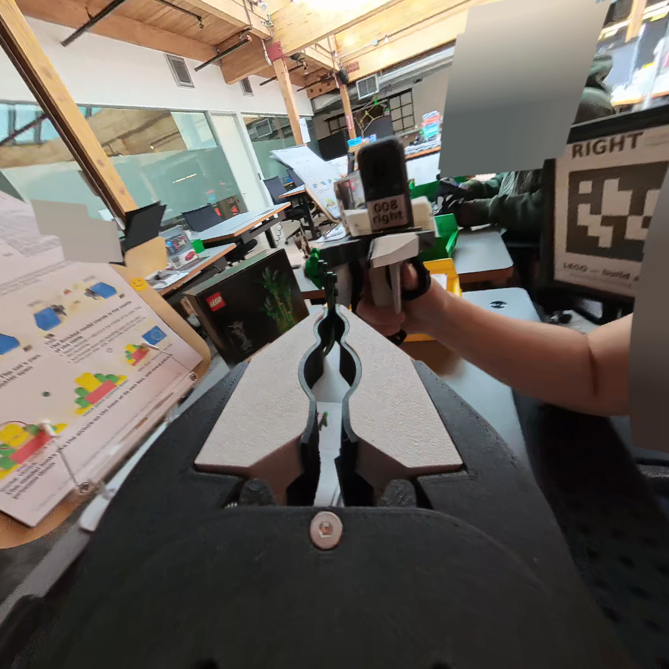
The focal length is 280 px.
delta depth the dark LEGO box at pixel (250,304) vs the dark green LEGO plant stem at pixel (330,289), in centimeters? Leave out the unit. 35.9
Camera-to-pixel (209,232) range, in centimeters? Leave out the unit. 278.6
Depth of the picture instruction board at pixel (90,362) from the viewer, in centimeters? Leave out the unit. 39.1
In the actual world, the dark green LEGO plant stem at pixel (330,289) is how far from the dark LEGO box at pixel (250,304), in centimeters? Leave out the unit. 39.1
Please report the distance between the lens and pixel (49,424). (in centimeters) Leave out the unit. 34.1
